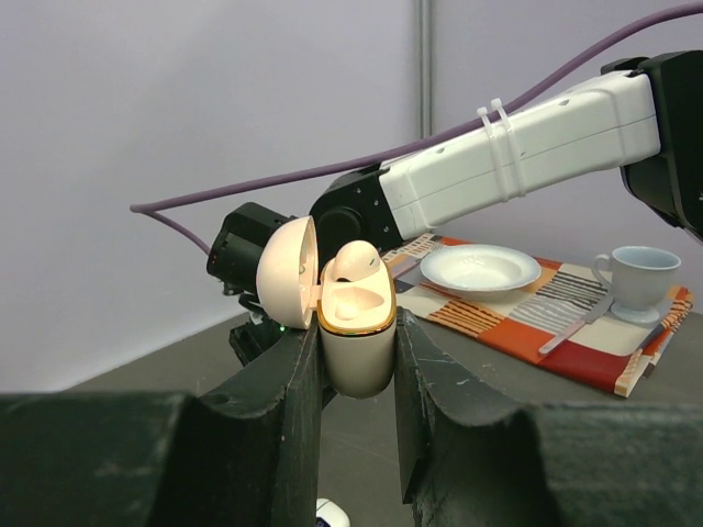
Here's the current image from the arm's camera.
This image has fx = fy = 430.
Between the peach charging case located at 357,351 and the spot at 87,388, the one that lies farther from the camera is the spot at 87,388.
The spot at 578,164 lies at roughly 0.286 m from the camera.
From the viewpoint, the spot at 472,257 is farther than the spot at 32,374 by approximately 0.265 m.
The z-distance from the camera to the spot at 353,421 is 0.501 m.
The spot at 414,231 appears at a camera distance of 0.321 m.
The range from the camera to the spot at 433,328 is 0.667 m.
